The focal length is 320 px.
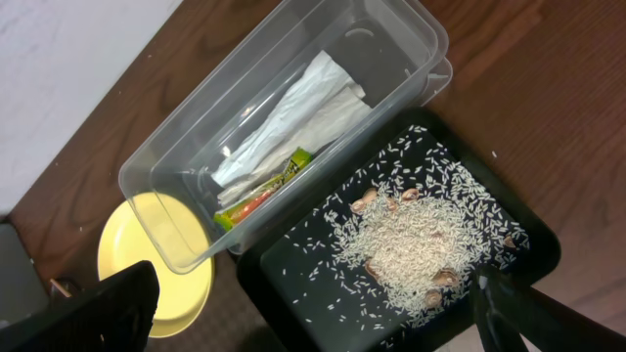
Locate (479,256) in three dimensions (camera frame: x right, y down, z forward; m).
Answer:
(0.167, 0.081, 0.311)

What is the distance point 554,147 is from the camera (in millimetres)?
293

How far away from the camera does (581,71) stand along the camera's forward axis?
0.944 ft

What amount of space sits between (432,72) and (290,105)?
15.5 centimetres

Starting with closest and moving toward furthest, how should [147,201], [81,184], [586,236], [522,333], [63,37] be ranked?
[522,333]
[586,236]
[147,201]
[63,37]
[81,184]

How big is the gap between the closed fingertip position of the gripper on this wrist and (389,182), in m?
0.261

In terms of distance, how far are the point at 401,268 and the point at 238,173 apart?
8.28 inches

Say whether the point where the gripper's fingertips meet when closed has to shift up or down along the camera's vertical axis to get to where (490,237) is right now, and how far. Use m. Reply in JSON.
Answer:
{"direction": "down", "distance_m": 0.026}

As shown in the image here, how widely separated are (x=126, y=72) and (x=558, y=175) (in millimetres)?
549

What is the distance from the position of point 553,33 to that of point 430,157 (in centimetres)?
15.9

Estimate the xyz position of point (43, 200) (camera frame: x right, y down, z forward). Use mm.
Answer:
(-434, 43, 511)

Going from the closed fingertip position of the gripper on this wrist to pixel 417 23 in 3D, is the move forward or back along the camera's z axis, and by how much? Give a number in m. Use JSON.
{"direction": "forward", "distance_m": 0.168}

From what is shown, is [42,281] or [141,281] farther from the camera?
[42,281]

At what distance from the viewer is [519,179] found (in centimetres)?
30.1

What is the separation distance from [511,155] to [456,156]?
1.92 inches

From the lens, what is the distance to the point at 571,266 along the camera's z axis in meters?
0.286

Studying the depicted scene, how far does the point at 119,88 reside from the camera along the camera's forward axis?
1.531 ft

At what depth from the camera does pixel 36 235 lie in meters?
0.513

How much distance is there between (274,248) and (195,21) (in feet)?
1.058

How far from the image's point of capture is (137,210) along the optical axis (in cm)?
32.3

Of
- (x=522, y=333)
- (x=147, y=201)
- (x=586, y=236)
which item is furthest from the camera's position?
(x=147, y=201)

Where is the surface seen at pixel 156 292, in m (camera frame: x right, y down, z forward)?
(-0.047, 0.036, 0.097)

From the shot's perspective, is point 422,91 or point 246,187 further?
point 246,187

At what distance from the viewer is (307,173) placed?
297 millimetres

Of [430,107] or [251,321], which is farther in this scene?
[251,321]

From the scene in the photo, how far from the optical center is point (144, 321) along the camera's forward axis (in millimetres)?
88

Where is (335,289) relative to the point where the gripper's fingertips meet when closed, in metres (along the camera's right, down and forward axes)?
(0.028, 0.094, 0.260)
